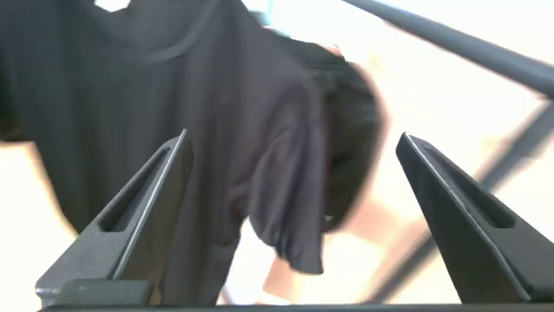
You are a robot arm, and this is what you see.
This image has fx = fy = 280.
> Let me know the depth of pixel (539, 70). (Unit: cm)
In camera coordinates, pixel (539, 70) has a depth of 25.4 cm.
